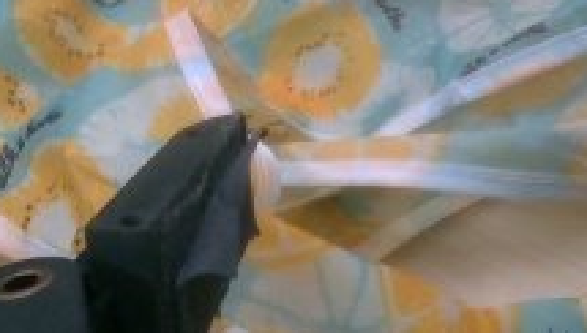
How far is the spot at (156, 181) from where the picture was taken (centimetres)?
8.1 centimetres.
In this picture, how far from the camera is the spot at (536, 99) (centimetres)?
16.0 centimetres.
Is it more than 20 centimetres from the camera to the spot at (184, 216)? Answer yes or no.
No.
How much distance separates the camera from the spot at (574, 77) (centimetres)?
15.4 centimetres.
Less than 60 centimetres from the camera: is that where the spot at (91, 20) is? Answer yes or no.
Yes.
